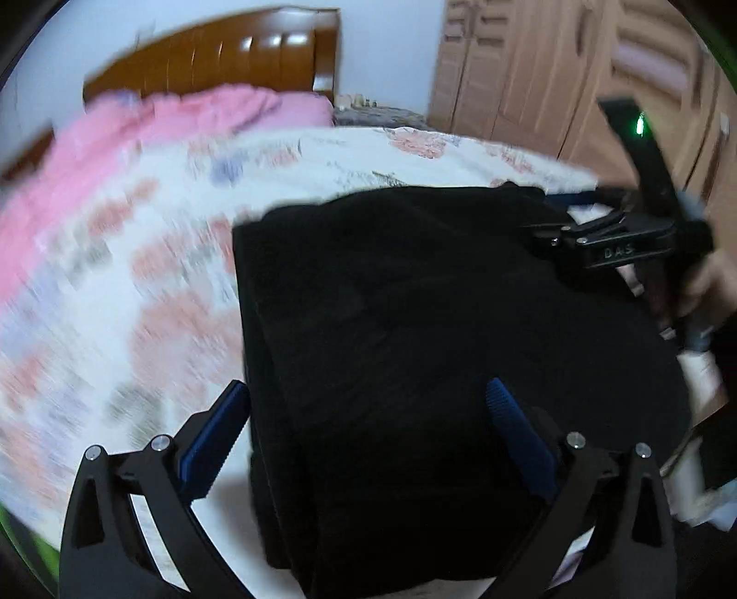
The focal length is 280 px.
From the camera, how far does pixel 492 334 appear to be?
0.126 meters

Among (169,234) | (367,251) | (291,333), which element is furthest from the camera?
(169,234)

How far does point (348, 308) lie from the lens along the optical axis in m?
0.121

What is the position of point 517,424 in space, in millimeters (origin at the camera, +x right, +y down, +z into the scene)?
(48, 39, 77)

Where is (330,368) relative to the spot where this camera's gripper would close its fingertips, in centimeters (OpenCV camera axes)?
(-1.4, -1.0, -2.3)

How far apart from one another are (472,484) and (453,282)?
94mm

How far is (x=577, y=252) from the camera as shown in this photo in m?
0.141

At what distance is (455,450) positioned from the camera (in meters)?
0.096

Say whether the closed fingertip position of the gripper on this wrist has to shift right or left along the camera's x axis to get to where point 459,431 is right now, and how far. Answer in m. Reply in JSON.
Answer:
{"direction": "right", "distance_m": 0.036}

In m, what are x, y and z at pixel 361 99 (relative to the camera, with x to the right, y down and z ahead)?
(-0.037, -1.221, 1.381)

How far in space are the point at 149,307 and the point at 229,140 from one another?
37.4 cm

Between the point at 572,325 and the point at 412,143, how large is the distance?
37.4cm

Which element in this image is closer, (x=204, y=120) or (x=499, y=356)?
(x=499, y=356)

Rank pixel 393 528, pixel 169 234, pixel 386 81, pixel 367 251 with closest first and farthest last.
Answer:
1. pixel 393 528
2. pixel 367 251
3. pixel 169 234
4. pixel 386 81

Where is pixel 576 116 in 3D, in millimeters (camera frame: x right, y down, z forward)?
(581, -522, 496)

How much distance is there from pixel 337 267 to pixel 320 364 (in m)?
0.046

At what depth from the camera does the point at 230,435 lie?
0.273 ft

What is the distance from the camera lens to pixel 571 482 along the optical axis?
0.146 ft

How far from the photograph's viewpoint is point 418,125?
49.01 inches

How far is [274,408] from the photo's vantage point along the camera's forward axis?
0.328 ft

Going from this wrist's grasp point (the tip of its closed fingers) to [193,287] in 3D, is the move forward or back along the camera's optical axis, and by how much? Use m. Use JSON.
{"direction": "forward", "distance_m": 0.062}

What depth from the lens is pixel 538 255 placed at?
0.161 meters

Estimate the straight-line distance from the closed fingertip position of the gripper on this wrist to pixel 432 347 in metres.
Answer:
0.035

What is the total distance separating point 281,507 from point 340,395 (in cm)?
4.9

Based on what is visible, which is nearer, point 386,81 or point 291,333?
point 291,333

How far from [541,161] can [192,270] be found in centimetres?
63.4

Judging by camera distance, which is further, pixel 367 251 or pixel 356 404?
pixel 367 251
